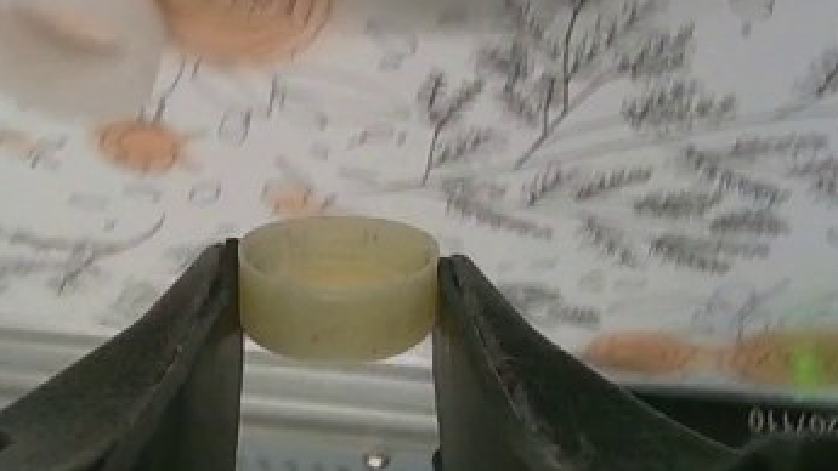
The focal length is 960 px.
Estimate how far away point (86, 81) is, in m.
0.184
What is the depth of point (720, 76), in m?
0.159
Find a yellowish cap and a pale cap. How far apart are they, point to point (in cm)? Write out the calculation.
Yellowish cap: at (338, 287), depth ≈ 13.6 cm
Pale cap: at (64, 30), depth ≈ 17.2 cm
Difference in the image plane ≈ 6.5 cm
Depth difference = 17.2 − 13.6 = 3.6 cm
Straight-line distance = √(difference in the image plane² + depth difference²) = √(6.5² + 3.6²) = 7.4 cm
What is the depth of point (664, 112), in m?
0.169
